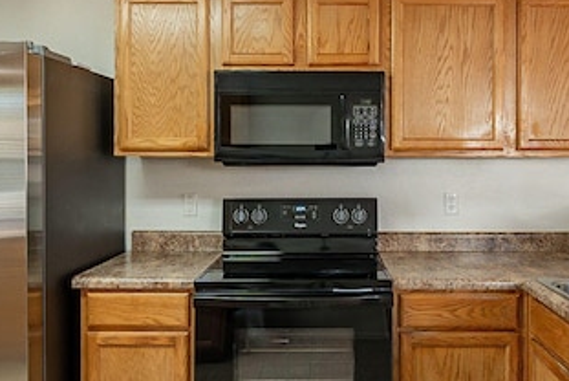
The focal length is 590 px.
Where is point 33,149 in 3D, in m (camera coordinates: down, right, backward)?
(-0.15, -0.90, -2.22)

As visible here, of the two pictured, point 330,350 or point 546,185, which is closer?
point 330,350

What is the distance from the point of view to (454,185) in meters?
3.03

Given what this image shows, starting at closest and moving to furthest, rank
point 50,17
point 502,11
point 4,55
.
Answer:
point 4,55, point 502,11, point 50,17

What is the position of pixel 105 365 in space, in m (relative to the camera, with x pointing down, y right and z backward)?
(0.70, -0.71, -2.50)

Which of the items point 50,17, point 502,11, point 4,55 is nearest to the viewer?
point 4,55

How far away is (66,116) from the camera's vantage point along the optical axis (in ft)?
8.09

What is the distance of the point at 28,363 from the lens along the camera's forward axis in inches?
89.6

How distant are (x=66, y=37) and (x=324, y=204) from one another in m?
1.60

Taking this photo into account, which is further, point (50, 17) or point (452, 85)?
point (50, 17)

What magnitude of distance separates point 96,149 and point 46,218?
1.82 feet

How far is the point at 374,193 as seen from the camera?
304cm

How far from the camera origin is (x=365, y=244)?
280cm

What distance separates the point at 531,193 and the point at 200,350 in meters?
1.85

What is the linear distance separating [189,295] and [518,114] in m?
1.67

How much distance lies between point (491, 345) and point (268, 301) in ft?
3.02

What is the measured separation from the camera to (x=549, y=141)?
8.69 ft

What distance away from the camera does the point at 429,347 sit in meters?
2.39

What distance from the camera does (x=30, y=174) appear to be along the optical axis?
2.22 m

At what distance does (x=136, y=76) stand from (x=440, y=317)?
1.70 meters

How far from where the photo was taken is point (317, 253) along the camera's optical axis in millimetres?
2807

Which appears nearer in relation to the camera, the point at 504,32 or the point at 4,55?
the point at 4,55

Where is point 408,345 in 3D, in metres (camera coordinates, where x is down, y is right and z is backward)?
(0.62, 0.51, -2.39)
